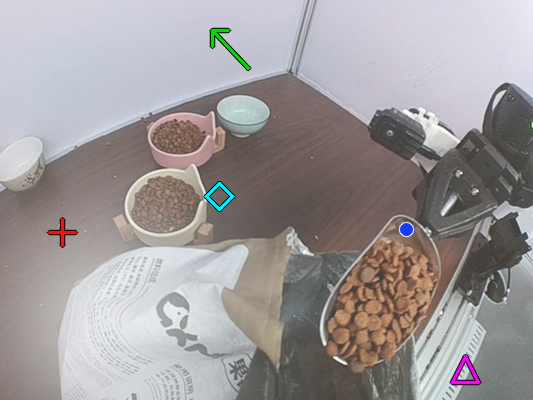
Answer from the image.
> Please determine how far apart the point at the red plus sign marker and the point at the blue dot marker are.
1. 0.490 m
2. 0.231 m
1.
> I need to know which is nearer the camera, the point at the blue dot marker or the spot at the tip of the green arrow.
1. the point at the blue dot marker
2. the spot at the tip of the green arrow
1.
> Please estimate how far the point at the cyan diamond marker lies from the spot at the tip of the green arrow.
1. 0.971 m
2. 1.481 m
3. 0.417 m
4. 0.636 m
3.
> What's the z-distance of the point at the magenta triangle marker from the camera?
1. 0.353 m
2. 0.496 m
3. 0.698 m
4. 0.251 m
1.
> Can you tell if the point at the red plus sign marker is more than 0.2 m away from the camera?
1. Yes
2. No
1.
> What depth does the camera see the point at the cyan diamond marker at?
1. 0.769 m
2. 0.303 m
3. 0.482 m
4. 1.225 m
3.
